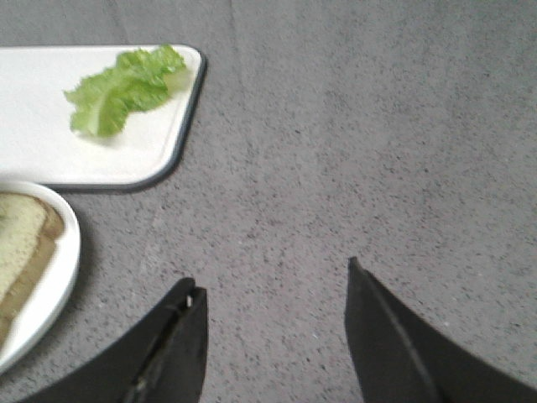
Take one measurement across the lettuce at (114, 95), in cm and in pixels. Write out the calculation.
True size ≈ 13.6 cm
Edges: (70, 124), (178, 54)
Size in pixels = √((178 - 70)² + (124 - 54)²) = 129 px
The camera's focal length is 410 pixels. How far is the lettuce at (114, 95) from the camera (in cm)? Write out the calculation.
Distance from the camera = focal length · true size / size in pixels = 410 · 13.6 / 129 = 43.2 cm
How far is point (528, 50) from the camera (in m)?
0.48
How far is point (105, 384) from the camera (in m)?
0.07
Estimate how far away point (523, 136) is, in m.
0.39
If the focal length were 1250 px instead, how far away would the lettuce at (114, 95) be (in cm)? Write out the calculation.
Distance from the camera = focal length · true size / size in pixels = 1250 · 13.6 / 129 = 131.8 cm
